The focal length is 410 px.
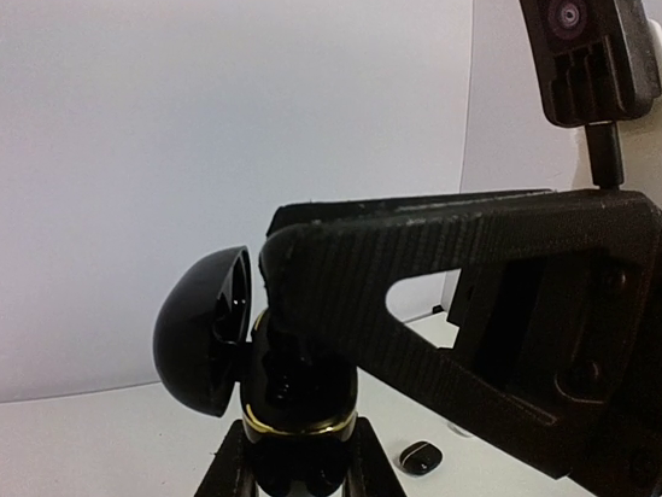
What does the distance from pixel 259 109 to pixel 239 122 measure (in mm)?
40

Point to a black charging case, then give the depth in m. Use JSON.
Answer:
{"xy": [290, 407], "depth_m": 0.080}

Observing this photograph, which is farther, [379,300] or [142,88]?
[142,88]

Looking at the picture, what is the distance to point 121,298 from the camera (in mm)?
536

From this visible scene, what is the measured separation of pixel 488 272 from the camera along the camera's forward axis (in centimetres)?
10.1

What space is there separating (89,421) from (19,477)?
0.14 m

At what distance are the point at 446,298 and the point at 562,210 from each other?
3.279ft

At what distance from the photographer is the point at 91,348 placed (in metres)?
0.53

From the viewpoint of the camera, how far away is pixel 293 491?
77 millimetres

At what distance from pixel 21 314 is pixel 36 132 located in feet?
0.82

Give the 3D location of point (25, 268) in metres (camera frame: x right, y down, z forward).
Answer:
(-0.403, 0.032, 0.440)

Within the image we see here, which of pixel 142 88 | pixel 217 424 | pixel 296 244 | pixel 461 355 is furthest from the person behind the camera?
pixel 217 424

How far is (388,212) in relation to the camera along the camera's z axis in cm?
6.9

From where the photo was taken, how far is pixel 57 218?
1.483 feet

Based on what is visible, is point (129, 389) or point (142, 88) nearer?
point (142, 88)

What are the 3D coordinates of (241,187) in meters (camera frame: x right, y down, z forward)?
(-0.135, -0.092, 0.609)

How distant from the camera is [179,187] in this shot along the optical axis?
54.8 cm

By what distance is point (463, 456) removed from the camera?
1.608 feet
